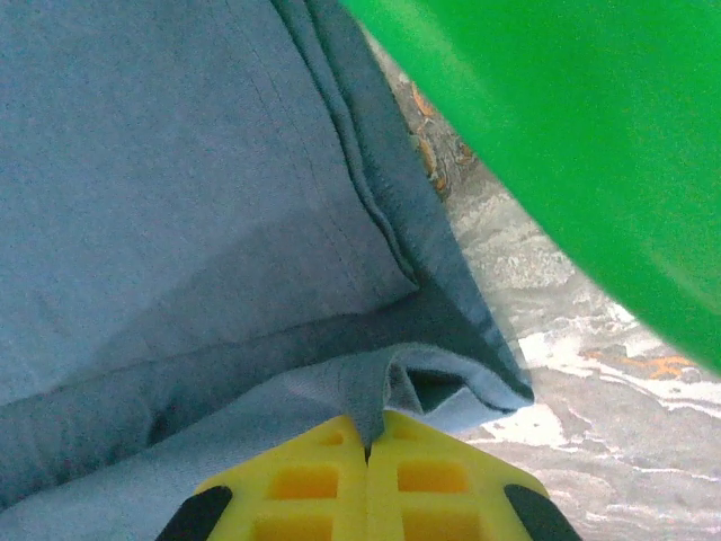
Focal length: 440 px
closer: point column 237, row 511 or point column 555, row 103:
point column 237, row 511
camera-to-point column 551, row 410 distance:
15.2 cm
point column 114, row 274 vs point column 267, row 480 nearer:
point column 267, row 480
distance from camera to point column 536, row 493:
6.1 cm
